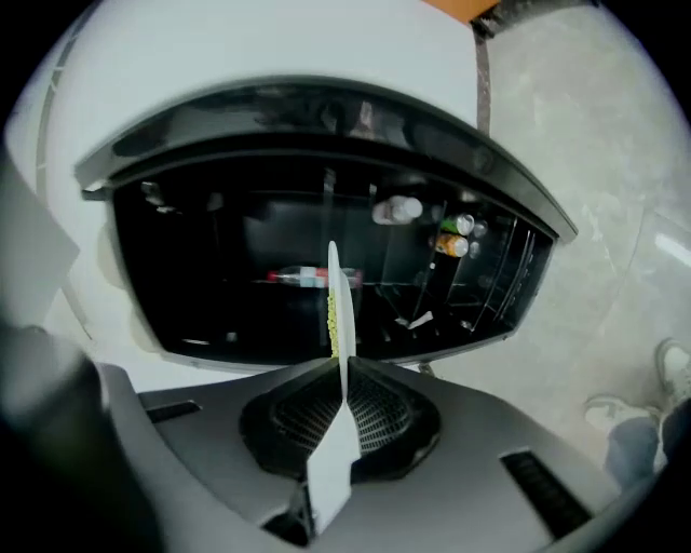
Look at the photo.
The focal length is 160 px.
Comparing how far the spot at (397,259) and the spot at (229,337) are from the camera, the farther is the spot at (397,259).
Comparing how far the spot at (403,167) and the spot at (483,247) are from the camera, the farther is the spot at (483,247).
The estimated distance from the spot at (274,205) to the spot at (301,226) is 3.8 in.
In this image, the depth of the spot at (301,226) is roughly 17.6 in.
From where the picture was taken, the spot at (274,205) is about 16.2 in away.
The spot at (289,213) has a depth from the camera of 16.8 in.
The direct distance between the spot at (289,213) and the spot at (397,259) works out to 14.3 in.
